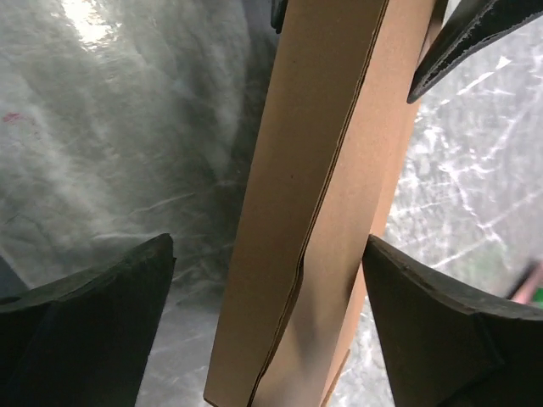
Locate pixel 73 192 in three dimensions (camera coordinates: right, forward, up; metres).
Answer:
(-0.084, 0.136, 0.004)

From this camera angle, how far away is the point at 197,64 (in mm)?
152

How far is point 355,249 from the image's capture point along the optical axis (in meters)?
0.126

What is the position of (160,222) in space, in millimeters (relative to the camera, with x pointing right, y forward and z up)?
(-57, 162, -10)

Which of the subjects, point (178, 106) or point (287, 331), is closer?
point (287, 331)

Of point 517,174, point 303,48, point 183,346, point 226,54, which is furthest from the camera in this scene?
point 517,174

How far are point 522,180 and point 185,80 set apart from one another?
0.489 meters

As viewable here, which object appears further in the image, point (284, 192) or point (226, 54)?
point (226, 54)

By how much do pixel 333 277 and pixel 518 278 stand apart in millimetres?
632

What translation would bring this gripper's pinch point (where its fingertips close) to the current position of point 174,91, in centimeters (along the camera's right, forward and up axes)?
(-4.1, 0.0, 6.8)

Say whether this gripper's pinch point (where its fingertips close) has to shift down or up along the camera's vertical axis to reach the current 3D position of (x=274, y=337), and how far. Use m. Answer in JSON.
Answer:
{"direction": "down", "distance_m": 0.029}

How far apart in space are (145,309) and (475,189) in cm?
37.4

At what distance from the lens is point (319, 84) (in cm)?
9.8

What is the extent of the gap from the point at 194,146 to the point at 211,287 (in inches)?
3.22

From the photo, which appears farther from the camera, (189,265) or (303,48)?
(189,265)

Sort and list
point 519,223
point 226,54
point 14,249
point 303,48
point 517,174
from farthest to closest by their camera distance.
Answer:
point 519,223 > point 517,174 > point 226,54 > point 14,249 > point 303,48

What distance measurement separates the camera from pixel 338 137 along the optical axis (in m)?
0.097

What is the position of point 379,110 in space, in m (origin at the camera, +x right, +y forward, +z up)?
(0.032, 0.106, 0.029)

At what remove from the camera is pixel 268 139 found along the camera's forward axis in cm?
10.8

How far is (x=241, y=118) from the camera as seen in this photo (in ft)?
0.568

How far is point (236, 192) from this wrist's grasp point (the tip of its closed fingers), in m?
0.045

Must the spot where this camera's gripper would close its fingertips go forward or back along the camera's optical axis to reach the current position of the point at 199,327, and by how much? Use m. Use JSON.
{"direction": "forward", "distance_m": 0.045}

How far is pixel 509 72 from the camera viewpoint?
0.343 meters

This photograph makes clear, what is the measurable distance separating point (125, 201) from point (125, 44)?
0.066m

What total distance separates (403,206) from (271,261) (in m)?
0.211

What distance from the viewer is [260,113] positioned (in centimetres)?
17.9

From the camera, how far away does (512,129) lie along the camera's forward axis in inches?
15.37
